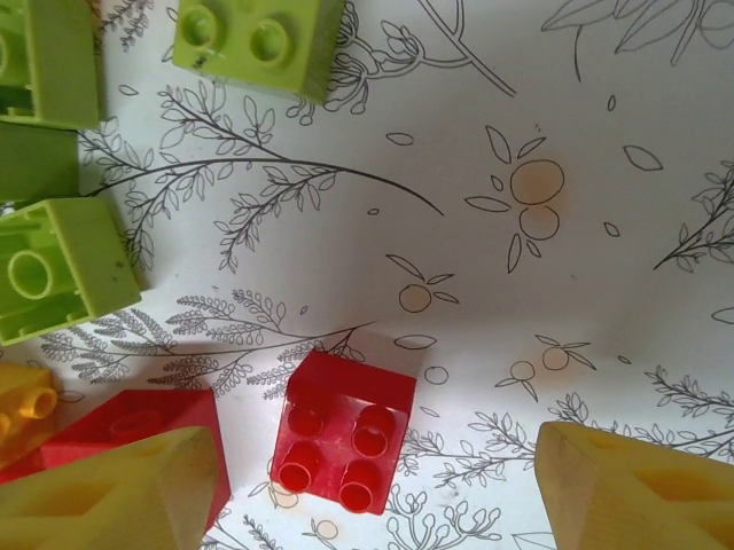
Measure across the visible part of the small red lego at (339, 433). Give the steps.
Actual span ≈ 3.6 cm
Endpoints: (322, 496), (359, 362)
Span in pixels = √((359 − 322)² + (496 − 362)²) = 139 px
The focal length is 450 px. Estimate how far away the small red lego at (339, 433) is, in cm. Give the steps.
Distance = focal length × actual span ÷ span in pixels = 450 × 3.6 ÷ 139 = 11.7 cm
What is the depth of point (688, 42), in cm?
9.9
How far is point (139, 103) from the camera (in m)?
0.12
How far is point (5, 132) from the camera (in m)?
0.11
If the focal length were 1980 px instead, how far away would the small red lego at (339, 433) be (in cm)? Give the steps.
Distance = focal length × actual span ÷ span in pixels = 1980 × 3.6 ÷ 139 = 51.3 cm
